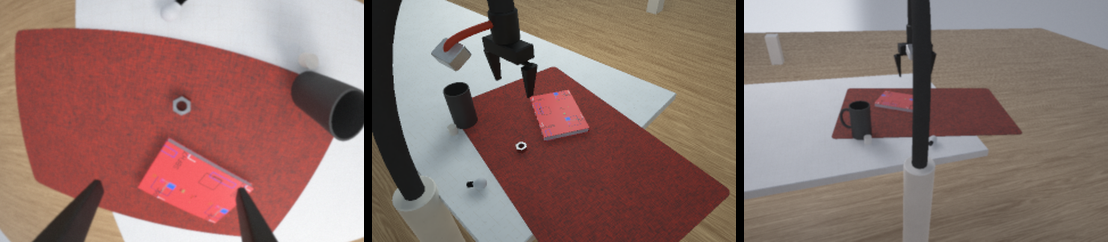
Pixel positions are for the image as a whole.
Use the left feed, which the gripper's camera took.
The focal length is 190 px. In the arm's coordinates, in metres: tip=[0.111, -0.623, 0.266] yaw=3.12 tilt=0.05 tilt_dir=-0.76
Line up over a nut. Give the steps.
Nut: at (179, 109)
Going straight down, the gripper lands at: (186, 111)
Gap right in the image ≈ -0.012 m
Gap up in the image ≈ 0.001 m
Image right, in the arm's axes = (cos(yaw), sin(yaw)) = (cos(3.12), sin(3.12)) = (-1.000, 0.022)
Image up, in the arm's axes = (-sin(yaw), cos(yaw)) = (-0.022, -1.000)
Move = gap right · image right + gap up · image up = -0.012 · (-1.000, 0.022) + 0.001 · (-0.022, -1.000) = (0.012, -0.001) m
New position = tip + move = (0.111, -0.623) + (0.012, -0.001) = (0.123, -0.624) m
Distance to move = √(0.012² + (-0.001)²) = 0.012 m
Already lined up (within 0.02 m)? 0.012 < 0.02, so yes
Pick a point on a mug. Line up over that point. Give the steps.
Mug: at (324, 99)
Going straight down, the gripper lands at: (186, 111)
Gap right in the image ≈ 0.164 m
Gap up in the image ≈ 0.054 m
Image right, in the arm's axes = (cos(yaw), sin(yaw)) = (cos(3.12), sin(3.12)) = (-1.000, 0.022)
Image up, in the arm's axes = (-sin(yaw), cos(yaw)) = (-0.022, -1.000)
Move = gap right · image right + gap up · image up = 0.164 · (-1.000, 0.022) + 0.054 · (-0.022, -1.000) = (-0.165, -0.050) m
New position = tip + move = (0.111, -0.623) + (-0.165, -0.050) = (-0.054, -0.673) m
Distance to move = √((-0.165)² + (-0.050)²) = 0.172 m
Already lined up (within 0.02 m)? 0.172 ≥ 0.02, so no
